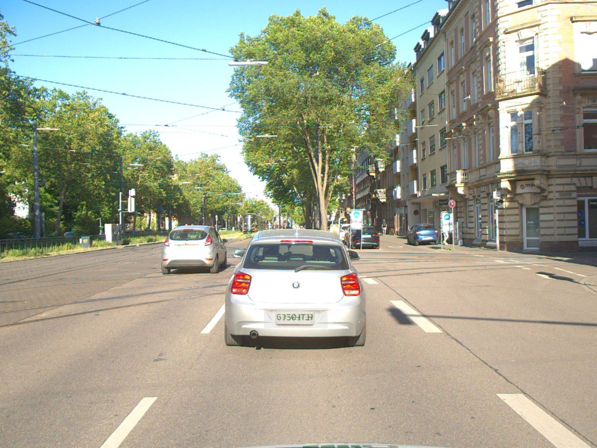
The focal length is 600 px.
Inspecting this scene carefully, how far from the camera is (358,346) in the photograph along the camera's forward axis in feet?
23.3

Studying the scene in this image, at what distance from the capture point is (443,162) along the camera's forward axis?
46.8 metres

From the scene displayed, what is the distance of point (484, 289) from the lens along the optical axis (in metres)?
13.7

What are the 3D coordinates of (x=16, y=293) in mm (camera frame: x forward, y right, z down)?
(13897, -6396, 1493)

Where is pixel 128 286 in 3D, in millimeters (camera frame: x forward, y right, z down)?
(15067, -4203, 1475)

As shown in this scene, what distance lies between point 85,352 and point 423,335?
437 centimetres

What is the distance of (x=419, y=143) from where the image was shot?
184 feet

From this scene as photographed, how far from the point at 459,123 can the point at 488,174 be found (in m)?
7.90

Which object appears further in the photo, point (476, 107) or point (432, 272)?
point (476, 107)

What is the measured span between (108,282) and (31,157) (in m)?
53.7

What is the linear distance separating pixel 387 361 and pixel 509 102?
27361 mm

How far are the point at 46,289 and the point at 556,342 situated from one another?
11.6 m

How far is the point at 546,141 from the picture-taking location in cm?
3061

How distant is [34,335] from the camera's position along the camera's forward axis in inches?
335

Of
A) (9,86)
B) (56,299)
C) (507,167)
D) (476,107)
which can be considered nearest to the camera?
(56,299)

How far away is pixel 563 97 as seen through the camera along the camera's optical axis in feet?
99.6

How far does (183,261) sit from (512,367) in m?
12.6

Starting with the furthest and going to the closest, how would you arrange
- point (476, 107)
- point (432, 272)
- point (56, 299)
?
1. point (476, 107)
2. point (432, 272)
3. point (56, 299)

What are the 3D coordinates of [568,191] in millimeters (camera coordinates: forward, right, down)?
(30346, 13775, -1570)

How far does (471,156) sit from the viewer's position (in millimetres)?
39283

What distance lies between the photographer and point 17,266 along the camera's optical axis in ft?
82.9

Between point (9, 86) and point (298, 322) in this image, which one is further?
point (9, 86)

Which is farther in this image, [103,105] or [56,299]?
[103,105]
